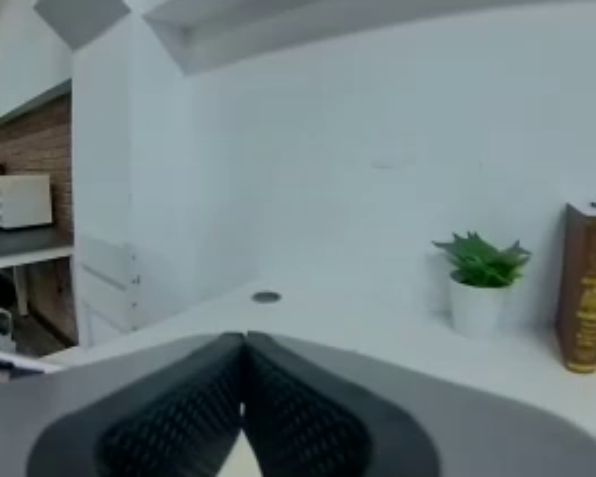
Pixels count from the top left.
When point column 23, row 156 and point column 19, row 41 are compared by distance to the camera, the closer is point column 19, row 41.
By my estimate, point column 315, row 259 is 81 cm from the camera.
The estimated depth of point column 549, row 228 from the camera is 56 cm.
Looking through the camera, point column 124, row 136 is about 81 cm away.
Seen from the camera, point column 77, row 77 lies at a depth of 91 cm.
The camera sees point column 84, row 28 at a depth of 81 cm.
The straight-line distance between point column 77, row 77 and point column 19, row 41 is 117 cm.
Straight-line distance, point column 549, row 228 to point column 23, row 156: 258 cm.
